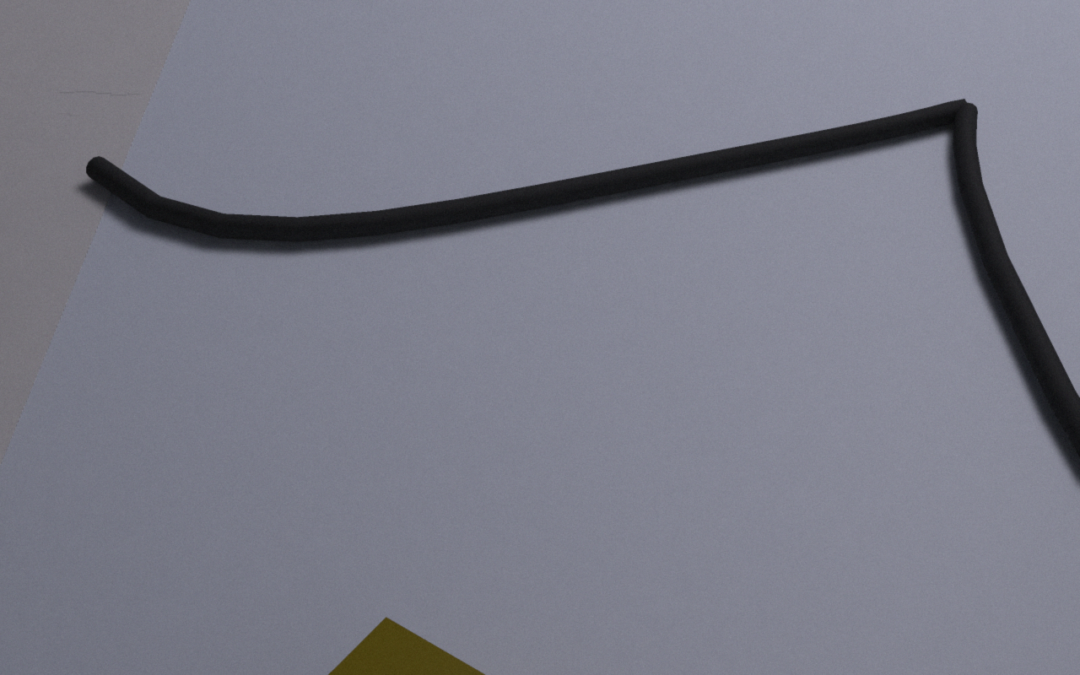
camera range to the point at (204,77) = 338 mm
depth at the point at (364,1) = 371 mm
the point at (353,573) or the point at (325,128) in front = the point at (353,573)
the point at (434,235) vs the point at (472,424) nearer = the point at (472,424)
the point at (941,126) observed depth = 328 mm
